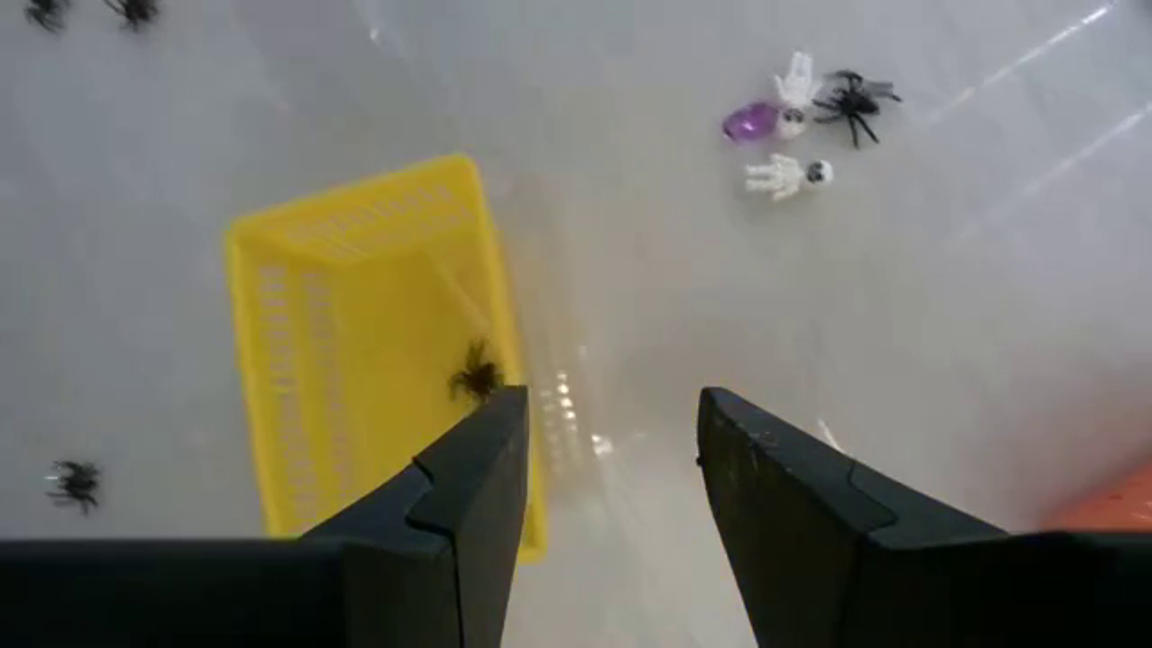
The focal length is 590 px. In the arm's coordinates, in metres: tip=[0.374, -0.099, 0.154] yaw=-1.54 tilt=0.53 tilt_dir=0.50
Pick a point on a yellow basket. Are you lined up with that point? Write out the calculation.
Yellow basket: pixel (369, 281)
Where the gripper would land: (686, 399)
Gap right in the image ≈ -0.150 m
Gap up in the image ≈ 0.056 m
Image right, in the arm's axes = (cos(yaw), sin(yaw)) = (cos(-1.54), sin(-1.54)) = (0.031, -1.000)
Image up, in the arm's axes = (-sin(yaw), cos(yaw)) = (1.000, 0.031)
Move = gap right × image right + gap up × image up = -0.150 × (0.031, -1.000) + 0.056 × (1.000, 0.031) = (0.051, 0.152) m
Target = tip + move = (0.374, -0.099) + (0.051, 0.152) = (0.425, 0.053) m
Distance to move = √(0.051² + 0.152²) = 0.160 m
Lined up (within 0.02 m)? 0.160 ≥ 0.02, so no
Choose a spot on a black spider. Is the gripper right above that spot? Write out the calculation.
Black spider: pixel (854, 105)
Where the gripper would land: (686, 399)
Gap right in the image ≈ 0.072 m
Gap up in the image ≈ 0.123 m
Image right, in the arm's axes = (cos(yaw), sin(yaw)) = (cos(-1.54), sin(-1.54)) = (0.031, -1.000)
Image up, in the arm's axes = (-sin(yaw), cos(yaw)) = (1.000, 0.031)
Move = gap right × image right + gap up × image up = 0.072 × (0.031, -1.000) + 0.123 × (1.000, 0.031) = (0.125, -0.068) m
Target = tip + move = (0.374, -0.099) + (0.125, -0.068) = (0.499, -0.167) m
Distance to move = √(0.125² + (-0.068)²) = 0.142 m
Lined up (within 0.02 m)? 0.142 ≥ 0.02, so no
